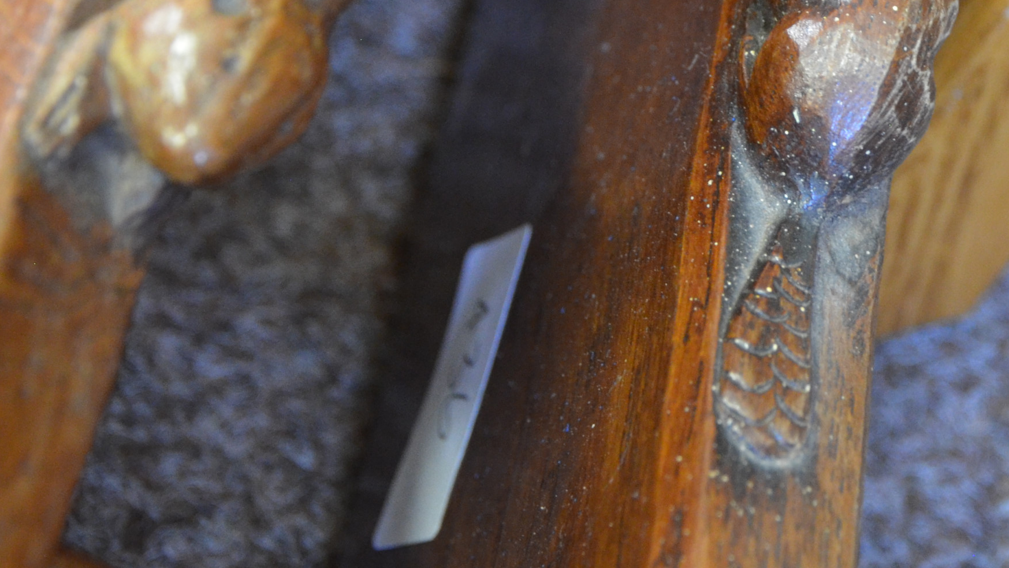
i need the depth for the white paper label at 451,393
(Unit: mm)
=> 326 millimeters
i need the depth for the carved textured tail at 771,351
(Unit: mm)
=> 252 millimeters
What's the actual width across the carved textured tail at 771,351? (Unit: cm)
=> 1.0 centimeters
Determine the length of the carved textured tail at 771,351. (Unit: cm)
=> 2.8 centimeters
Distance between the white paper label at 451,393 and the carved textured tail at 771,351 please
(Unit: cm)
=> 8.9 centimeters
